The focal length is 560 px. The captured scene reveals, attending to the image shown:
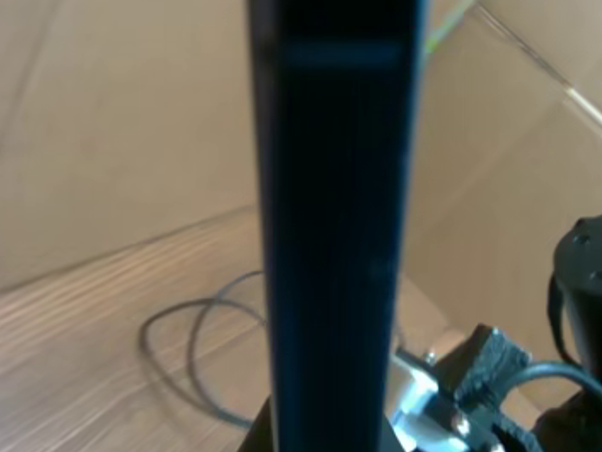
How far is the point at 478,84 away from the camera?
3.137 ft

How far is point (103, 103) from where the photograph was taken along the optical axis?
1.476ft

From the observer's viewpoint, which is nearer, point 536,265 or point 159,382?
point 159,382

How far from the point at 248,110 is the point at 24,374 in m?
0.356

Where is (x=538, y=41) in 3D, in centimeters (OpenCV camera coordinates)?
(39.5, -30.6, 89.8)

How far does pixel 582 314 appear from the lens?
216 mm

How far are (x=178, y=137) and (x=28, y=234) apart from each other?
0.555ft

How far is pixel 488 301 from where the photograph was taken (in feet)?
3.338

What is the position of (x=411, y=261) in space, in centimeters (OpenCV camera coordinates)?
(21.7, 7.0, 107.3)

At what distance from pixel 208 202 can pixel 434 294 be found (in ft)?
1.670

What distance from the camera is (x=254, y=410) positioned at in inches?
24.71

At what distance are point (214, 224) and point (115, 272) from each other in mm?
204

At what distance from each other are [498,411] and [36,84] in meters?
0.351

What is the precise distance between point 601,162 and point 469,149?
0.217m

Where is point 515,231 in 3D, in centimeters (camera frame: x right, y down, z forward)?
(38.5, 0.9, 97.2)

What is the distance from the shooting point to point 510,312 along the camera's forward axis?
100.3 cm

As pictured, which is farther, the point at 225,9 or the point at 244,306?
the point at 244,306

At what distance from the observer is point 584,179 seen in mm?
904

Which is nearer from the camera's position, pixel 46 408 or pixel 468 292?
pixel 46 408

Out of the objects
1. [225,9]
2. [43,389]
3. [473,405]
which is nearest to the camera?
[473,405]

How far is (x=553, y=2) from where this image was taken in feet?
2.868

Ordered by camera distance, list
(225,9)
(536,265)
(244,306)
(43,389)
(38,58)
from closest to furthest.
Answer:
1. (38,58)
2. (225,9)
3. (43,389)
4. (244,306)
5. (536,265)

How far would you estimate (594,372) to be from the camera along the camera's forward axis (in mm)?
230
